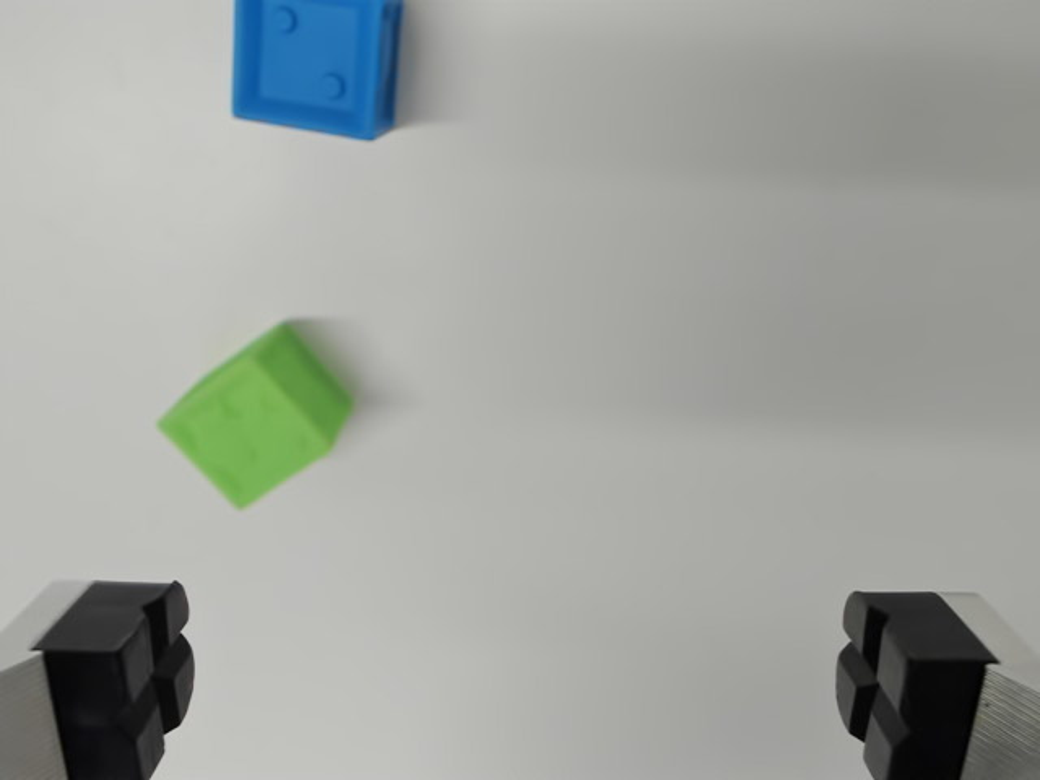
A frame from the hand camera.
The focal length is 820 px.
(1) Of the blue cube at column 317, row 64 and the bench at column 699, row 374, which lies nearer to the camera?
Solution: blue cube
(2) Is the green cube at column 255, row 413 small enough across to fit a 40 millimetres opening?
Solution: Nope
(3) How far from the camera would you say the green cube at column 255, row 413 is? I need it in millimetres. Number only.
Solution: 358
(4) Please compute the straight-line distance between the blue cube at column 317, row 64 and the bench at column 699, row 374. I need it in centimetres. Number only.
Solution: 22.1
